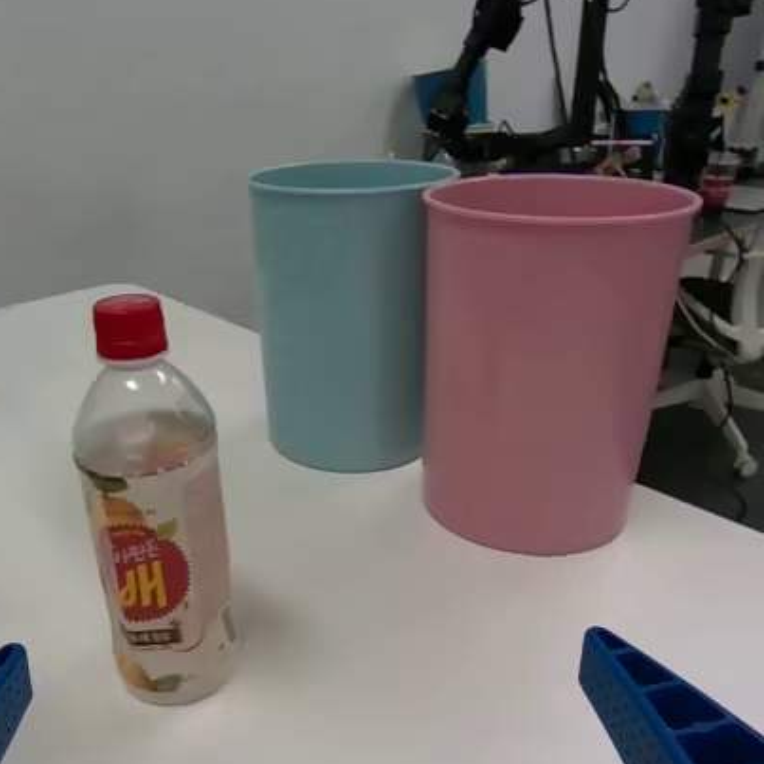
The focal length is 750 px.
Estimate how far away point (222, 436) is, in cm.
67.0
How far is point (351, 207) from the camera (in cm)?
50.2
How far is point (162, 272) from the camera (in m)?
1.774
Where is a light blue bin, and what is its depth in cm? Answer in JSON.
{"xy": [340, 308], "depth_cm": 54.0}
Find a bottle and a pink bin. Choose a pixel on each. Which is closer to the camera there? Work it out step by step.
Bottle: at (152, 514), depth ~ 34.0 cm
Pink bin: at (556, 357), depth ~ 43.1 cm
Compare the depths: 34.0 < 43.1
Closer: bottle
